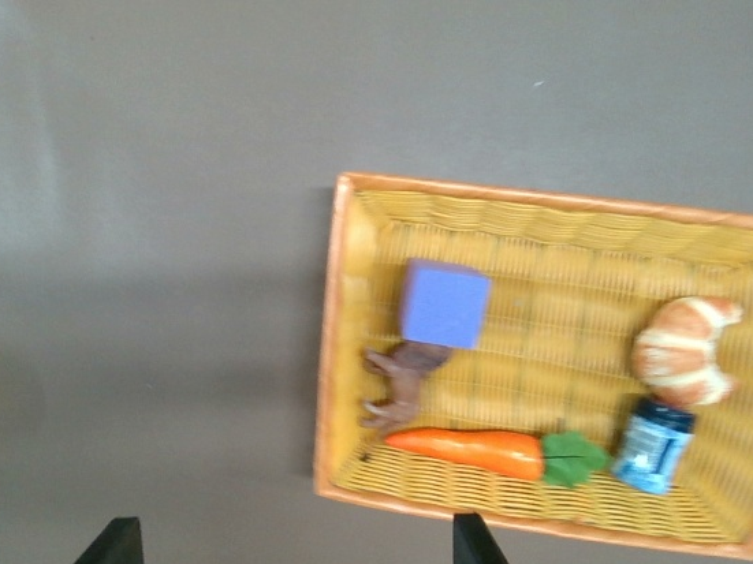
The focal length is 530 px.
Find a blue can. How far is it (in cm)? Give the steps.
Pixel: (658, 433)
Edges: (636, 486), (670, 406)
Size in the image = sqrt((670 - 636)**2 + (486 - 406)**2) = 87 px
Physical size ~ 7.7 cm
Depth = focal length * physical size / size in the image = 530 * 7.7 / 87 = 46.9 cm
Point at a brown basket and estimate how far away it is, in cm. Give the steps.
Pixel: (582, 269)
Edges: (534, 530), (570, 196)
Size in the image = sqrt((570 - 534)**2 + (530 - 196)**2) = 336 px
Physical size ~ 28.3 cm
Depth = focal length * physical size / size in the image = 530 * 28.3 / 336 = 44.6 cm
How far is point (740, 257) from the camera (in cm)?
44.2
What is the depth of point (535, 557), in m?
0.526
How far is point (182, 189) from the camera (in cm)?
49.9
